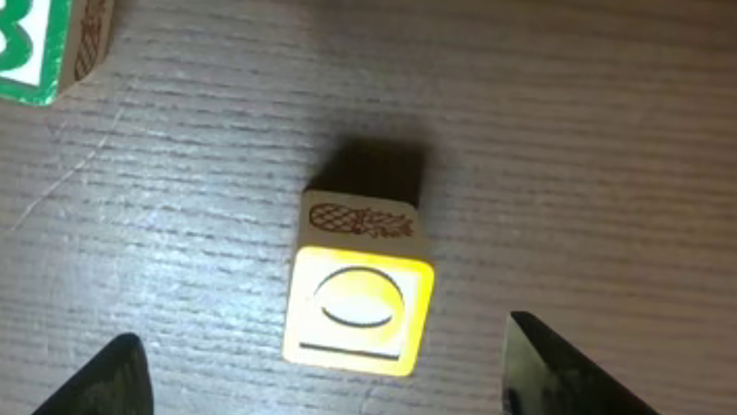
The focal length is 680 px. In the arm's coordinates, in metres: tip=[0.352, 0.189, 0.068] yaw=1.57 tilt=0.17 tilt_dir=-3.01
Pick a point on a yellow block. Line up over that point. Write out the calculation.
Yellow block: at (362, 293)
Spot straight below the gripper: (312, 240)
Error right in the picture ≈ 0.011 m
Error up in the picture ≈ -0.011 m
Picture right, in the arm's axes = (cos(yaw), sin(yaw)) = (cos(1.57), sin(1.57)) = (0.001, 1.000)
Picture up, in the arm's axes = (-sin(yaw), cos(yaw)) = (-1.000, 0.001)
Move = error right × picture right + error up × picture up = 0.011 × (0.001, 1.000) + (-0.011) × (-1.000, 0.001) = (0.011, 0.011) m
Goal = tip + move = (0.352, 0.189) + (0.011, 0.011) = (0.363, 0.200) m
Length of the move = √(0.011² + 0.011²) = 0.016 m
Lined up to begin with (within 0.02 m)? 0.016 < 0.02, so yes
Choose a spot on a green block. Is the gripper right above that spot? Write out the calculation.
Green block: at (11, 3)
Spot straight below the gripper: (312, 240)
Error right in the picture ≈ -0.057 m
Error up in the picture ≈ 0.049 m
Picture right, in the arm's axes = (cos(yaw), sin(yaw)) = (cos(1.57), sin(1.57)) = (0.001, 1.000)
Picture up, in the arm's axes = (-sin(yaw), cos(yaw)) = (-1.000, 0.001)
Move = error right × picture right + error up × picture up = -0.057 × (0.001, 1.000) + 0.049 × (-1.000, 0.001) = (-0.049, -0.057) m
Goal = tip + move = (0.352, 0.189) + (-0.049, -0.057) = (0.303, 0.132) m
Length of the move = √((-0.049)² + (-0.057)²) = 0.075 m
Lined up (within 0.02 m)? 0.075 ≥ 0.02, so no
